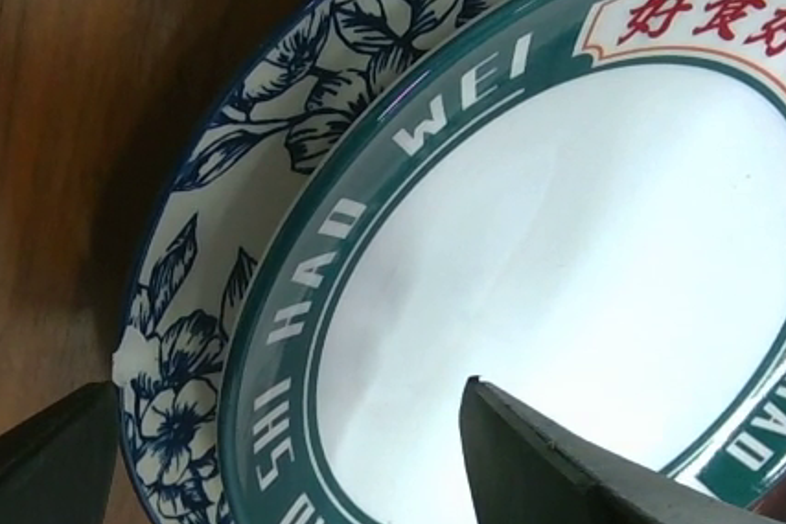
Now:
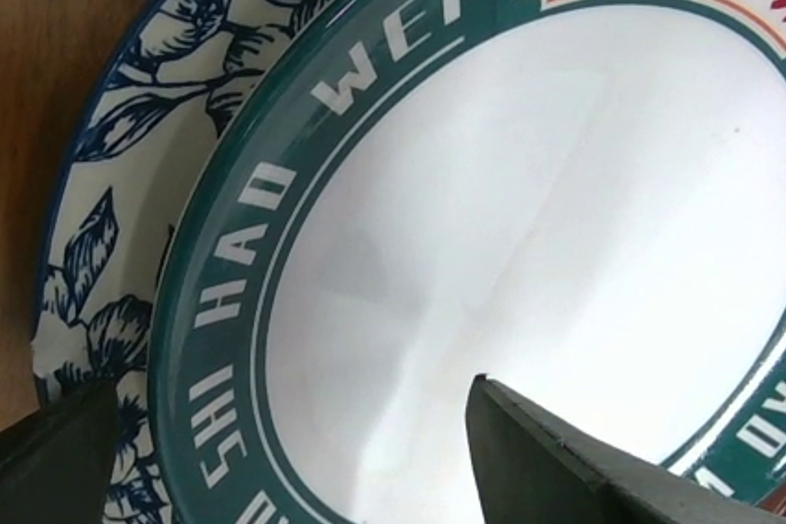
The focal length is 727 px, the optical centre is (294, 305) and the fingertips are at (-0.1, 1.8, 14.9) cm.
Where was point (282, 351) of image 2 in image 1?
[333, 365]
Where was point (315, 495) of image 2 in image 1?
[349, 498]
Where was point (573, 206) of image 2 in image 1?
[597, 238]
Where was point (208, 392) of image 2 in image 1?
[269, 403]
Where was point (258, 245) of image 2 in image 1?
[326, 270]
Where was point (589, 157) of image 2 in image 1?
[617, 195]
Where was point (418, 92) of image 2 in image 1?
[478, 136]
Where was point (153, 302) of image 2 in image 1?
[224, 318]
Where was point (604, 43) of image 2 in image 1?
[640, 95]
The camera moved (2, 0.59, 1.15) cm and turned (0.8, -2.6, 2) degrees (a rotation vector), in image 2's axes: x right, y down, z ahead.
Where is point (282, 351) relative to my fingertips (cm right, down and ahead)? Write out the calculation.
Match in image 1: (333, 365)
Lens distortion: small
With the camera's turn undone = (333, 365) rotated by (-0.8, 2.6, -2) degrees = (369, 373)
Shift in x = 369 - 282 = 87 px
Pixels from centre = 369 - 294 = 75 px
Depth = (focal length * move right - pixels from centre * move ahead) / shift = (727 * 2 - 75 * 1.15) / 87 = (1454 - 86.25) / 87 = 1367.75 / 87 = 15.7 cm
Right of the camera = (x - centre x) * depth / focal length = (282 - 294) * 15.7 / 727 = -0.3 cm
Down from the camera = (y - centre y) * depth / focal length = (351 - 305) * 15.7 / 727 = 1.0 cm
From the fingertips = (right, down, depth) - fingertips = (-0.3, 1.0, 15.7) - (-0.1, 1.8, 14.9) = (-0.2, -0.8, 0.8) cm
Would closing now pinch that exact spot? maybe
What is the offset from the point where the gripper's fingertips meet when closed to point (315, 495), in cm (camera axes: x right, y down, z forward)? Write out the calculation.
Match in image 1: (349, 498)
Lens distortion: small
With the camera's turn undone = (349, 498) rotated by (-0.8, 2.6, -2) degrees = (390, 507)
Shift in x = 390 - 315 = 75 px
Pixels from centre = 390 - 294 = 96 px
Depth = (focal length * move right - pixels from centre * move ahead) / shift = (727 * 2 - 96 * 1.15) / 75 = (1454 - 110.4) / 75 = 1343.6 / 75 = 17.9 cm
Right of the camera = (x - centre x) * depth / focal length = (315 - 294) * 17.9 / 727 = 0.5 cm
Down from the camera = (y - centre y) * depth / focal length = (495 - 305) * 17.9 / 727 = 4.7 cm
From the fingertips = (right, down, depth) - fingertips = (0.5, 4.7, 17.9) - (-0.1, 1.8, 14.9) = (0.6, 2.9, 3.0) cm
Would closing now pinch that exact spot? no
